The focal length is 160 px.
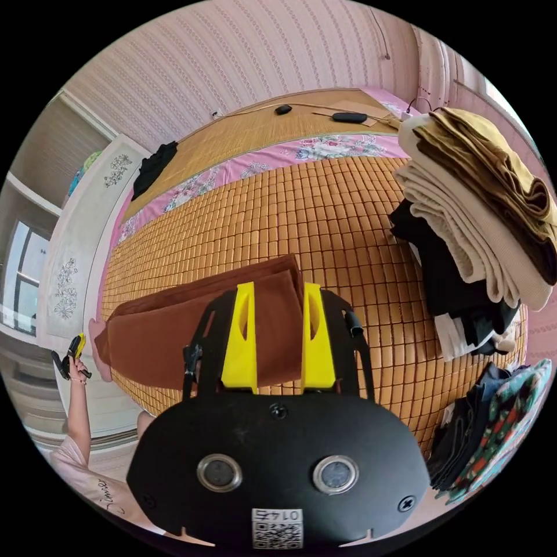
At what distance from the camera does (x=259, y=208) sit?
1.280ft

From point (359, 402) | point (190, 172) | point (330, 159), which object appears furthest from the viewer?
point (190, 172)

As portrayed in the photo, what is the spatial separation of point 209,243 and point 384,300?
433mm

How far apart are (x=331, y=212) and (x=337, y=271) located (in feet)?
0.458

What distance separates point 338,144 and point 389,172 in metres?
0.192

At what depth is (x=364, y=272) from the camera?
27.9 cm

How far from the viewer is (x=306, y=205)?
0.352m

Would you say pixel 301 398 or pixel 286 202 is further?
pixel 286 202

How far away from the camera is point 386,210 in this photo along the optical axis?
0.953 feet

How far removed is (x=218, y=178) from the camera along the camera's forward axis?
494 millimetres

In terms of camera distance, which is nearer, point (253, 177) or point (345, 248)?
point (345, 248)

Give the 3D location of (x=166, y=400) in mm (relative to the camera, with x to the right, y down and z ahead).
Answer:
(-324, 326, 327)

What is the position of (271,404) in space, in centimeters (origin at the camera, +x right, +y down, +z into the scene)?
(-0.3, 4.0, 4.6)

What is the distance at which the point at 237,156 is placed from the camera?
50.3 centimetres

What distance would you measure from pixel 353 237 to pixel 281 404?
324 millimetres

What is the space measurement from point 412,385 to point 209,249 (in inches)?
21.40

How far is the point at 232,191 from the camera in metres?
0.444

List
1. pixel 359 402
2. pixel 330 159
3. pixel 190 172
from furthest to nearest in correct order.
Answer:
1. pixel 190 172
2. pixel 330 159
3. pixel 359 402

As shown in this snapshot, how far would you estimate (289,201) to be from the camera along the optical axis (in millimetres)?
369

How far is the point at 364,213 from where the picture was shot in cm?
30.5

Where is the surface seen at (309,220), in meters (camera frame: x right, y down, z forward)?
(0.063, -0.142, 0.340)

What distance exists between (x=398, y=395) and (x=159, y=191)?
120.6 centimetres
